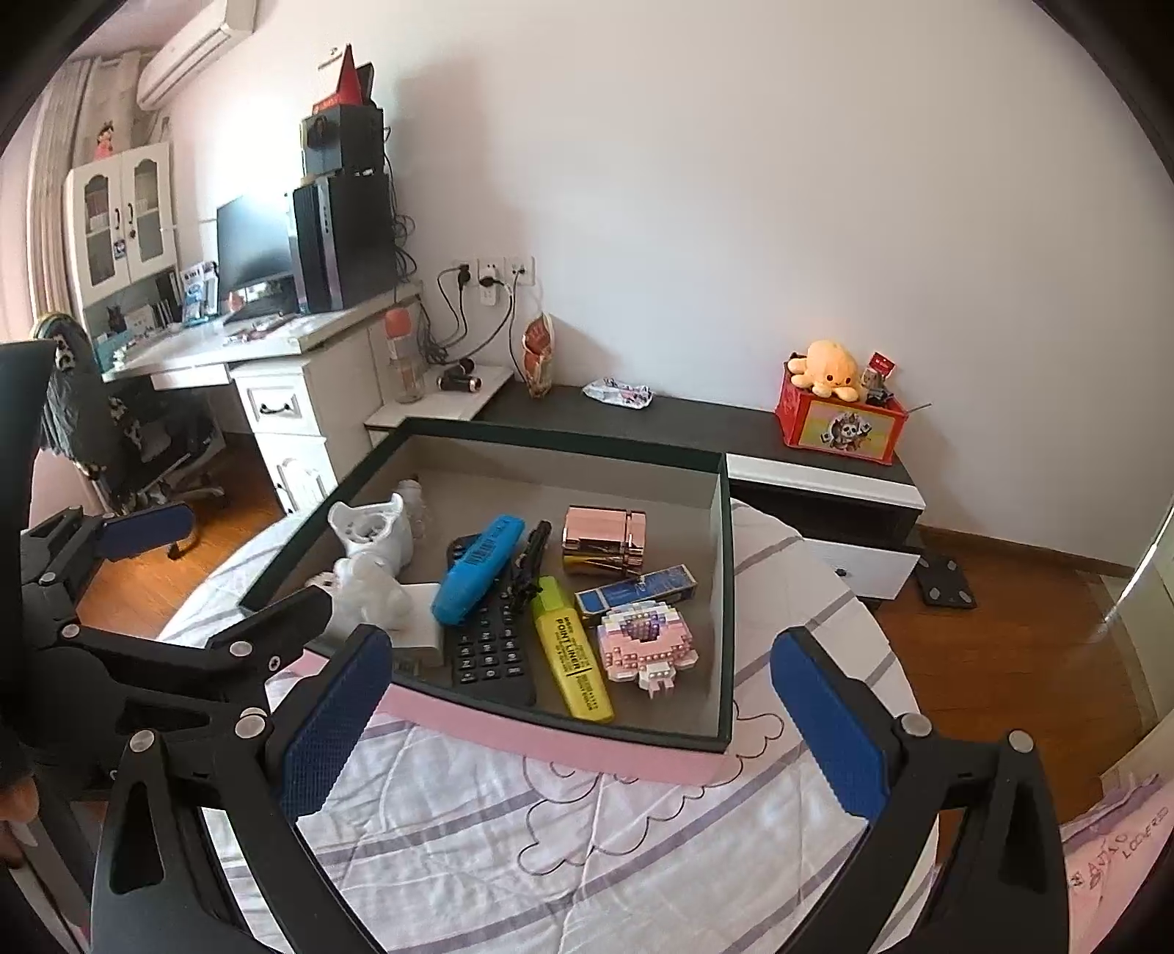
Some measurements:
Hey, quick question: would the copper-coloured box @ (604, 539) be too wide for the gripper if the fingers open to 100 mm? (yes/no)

No.

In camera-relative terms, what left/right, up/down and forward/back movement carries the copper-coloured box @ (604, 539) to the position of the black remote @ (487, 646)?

67 mm left, then 58 mm down, then 40 mm back.

